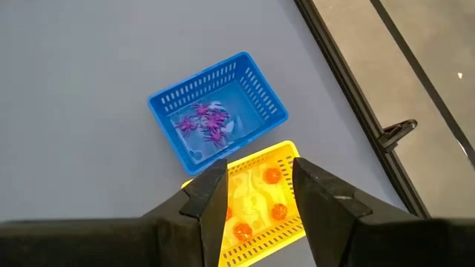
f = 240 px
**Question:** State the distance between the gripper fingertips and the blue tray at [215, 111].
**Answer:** 0.261m

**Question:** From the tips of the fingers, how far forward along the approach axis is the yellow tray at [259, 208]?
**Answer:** 0.182m

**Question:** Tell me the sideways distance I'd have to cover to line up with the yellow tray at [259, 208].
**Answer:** 0.023m right

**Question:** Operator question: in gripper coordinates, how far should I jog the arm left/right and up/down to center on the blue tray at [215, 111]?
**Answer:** 0.040m left, 0.042m down

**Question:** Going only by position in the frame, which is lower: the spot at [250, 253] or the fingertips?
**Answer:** the spot at [250, 253]

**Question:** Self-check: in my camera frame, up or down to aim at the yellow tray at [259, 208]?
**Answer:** down

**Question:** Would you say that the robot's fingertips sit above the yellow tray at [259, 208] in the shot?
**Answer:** yes

